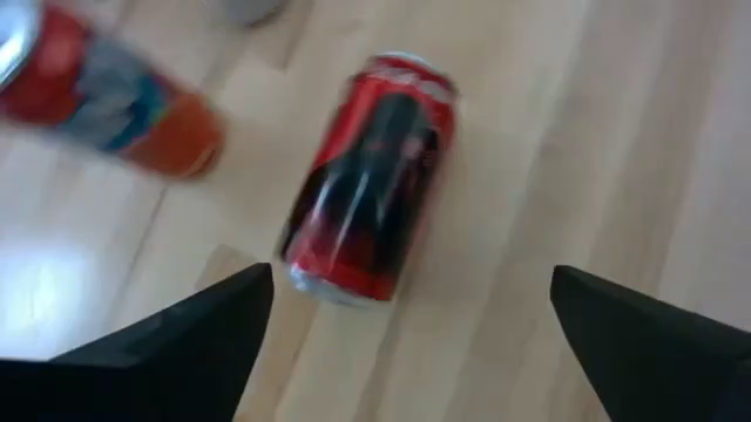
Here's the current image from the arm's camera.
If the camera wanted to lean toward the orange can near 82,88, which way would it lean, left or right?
Left.
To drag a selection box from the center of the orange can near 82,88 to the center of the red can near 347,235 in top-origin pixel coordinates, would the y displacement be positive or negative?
Positive.
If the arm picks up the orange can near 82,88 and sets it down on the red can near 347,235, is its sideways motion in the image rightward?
Yes.
